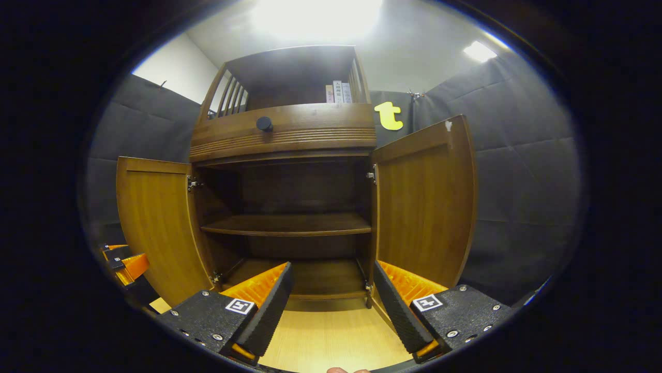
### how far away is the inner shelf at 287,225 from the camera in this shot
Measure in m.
Its depth is about 0.438 m.

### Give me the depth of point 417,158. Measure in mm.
Approximately 236 mm.

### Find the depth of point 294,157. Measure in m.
0.378 m from the camera.

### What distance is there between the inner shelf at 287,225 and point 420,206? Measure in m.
Best guess: 0.342 m.

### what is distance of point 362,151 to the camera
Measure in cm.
It's 38.4 cm away.

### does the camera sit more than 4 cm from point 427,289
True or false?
True.

